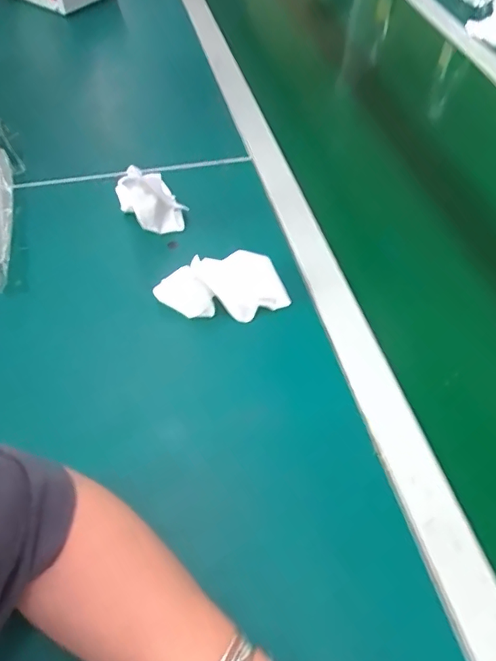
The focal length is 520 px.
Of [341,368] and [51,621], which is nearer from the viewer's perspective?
[51,621]

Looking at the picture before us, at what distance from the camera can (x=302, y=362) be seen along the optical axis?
1.614ft

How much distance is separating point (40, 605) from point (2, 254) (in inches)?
14.53

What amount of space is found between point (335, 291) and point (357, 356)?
0.290 ft

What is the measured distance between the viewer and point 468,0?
1071mm

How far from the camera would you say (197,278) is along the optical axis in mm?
497

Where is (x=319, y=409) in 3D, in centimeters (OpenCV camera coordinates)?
(6.4, 7.0, 46.2)

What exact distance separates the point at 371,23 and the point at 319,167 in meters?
0.389

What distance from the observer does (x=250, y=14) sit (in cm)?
142.3

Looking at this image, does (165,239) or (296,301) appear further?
(165,239)

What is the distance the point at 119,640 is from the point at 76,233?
0.425 m

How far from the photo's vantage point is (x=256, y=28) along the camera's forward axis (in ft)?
4.804

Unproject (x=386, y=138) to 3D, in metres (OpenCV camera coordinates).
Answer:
(0.379, -0.525, 1.452)

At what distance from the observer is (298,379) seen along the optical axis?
481mm

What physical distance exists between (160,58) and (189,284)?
71.0 cm

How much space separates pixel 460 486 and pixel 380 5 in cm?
113.1

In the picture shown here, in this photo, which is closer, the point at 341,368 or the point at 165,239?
the point at 341,368

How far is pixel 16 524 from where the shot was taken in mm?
286

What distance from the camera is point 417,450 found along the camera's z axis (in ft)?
1.452

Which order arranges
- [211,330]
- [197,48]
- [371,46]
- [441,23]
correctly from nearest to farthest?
[211,330] < [197,48] < [441,23] < [371,46]

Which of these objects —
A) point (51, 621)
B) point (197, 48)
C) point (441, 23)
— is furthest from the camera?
point (441, 23)

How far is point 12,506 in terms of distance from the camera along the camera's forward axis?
0.292 metres

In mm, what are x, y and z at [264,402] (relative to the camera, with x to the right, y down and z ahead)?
(15, 65, 469)
